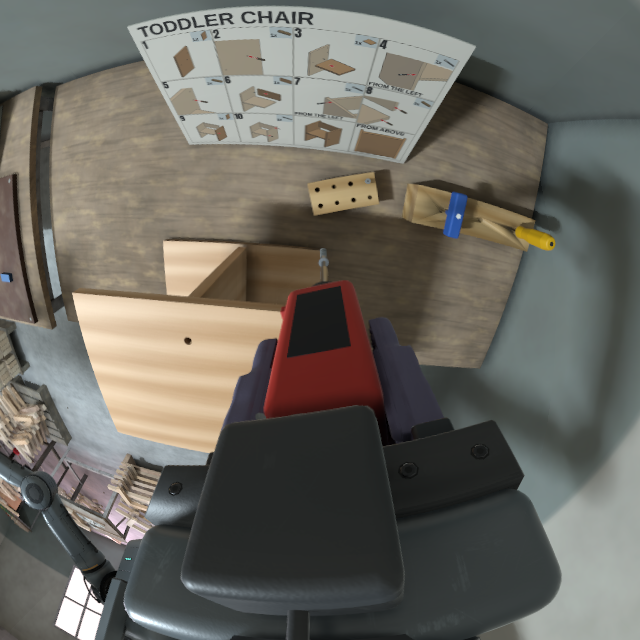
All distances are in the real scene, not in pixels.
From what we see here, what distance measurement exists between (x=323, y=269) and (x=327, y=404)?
0.604ft

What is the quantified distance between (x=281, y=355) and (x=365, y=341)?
0.035 meters

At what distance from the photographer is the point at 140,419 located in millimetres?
402

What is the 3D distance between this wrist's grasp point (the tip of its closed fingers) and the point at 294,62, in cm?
37.4

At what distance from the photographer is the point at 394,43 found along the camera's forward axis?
237 mm

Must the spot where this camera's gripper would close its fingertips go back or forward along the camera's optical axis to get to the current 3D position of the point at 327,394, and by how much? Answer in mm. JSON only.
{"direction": "back", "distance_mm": 62}

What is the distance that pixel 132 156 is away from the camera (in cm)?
48.6

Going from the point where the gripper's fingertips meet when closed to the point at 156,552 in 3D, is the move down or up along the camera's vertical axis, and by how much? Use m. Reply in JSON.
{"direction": "down", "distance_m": 0.038}

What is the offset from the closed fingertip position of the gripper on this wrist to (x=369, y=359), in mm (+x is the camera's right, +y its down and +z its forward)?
(14, -2, -48)

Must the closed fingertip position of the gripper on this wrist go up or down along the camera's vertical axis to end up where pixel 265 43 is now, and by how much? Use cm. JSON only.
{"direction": "up", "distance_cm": 35.4}

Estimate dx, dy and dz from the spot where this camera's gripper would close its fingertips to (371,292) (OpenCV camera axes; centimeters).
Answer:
(10.7, -7.5, 47.9)

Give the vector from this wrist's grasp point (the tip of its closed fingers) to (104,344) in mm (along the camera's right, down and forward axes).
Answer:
(-301, 17, 181)

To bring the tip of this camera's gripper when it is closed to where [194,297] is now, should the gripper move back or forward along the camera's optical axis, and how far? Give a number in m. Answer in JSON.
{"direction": "forward", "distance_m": 0.169}

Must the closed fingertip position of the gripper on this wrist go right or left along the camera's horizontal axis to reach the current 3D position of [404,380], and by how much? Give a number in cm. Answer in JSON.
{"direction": "right", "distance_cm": 2.6}

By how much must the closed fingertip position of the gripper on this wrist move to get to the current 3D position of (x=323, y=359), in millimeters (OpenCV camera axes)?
(-3, -1, -44)

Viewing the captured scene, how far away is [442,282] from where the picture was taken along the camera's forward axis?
625 mm

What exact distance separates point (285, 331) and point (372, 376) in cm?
5.4

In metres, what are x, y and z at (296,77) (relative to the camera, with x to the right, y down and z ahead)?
(-0.032, -0.331, 0.315)

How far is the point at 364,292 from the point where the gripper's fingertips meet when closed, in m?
0.493

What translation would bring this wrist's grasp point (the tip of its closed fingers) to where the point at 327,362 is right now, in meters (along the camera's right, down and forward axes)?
(-0.001, 0.000, -0.046)
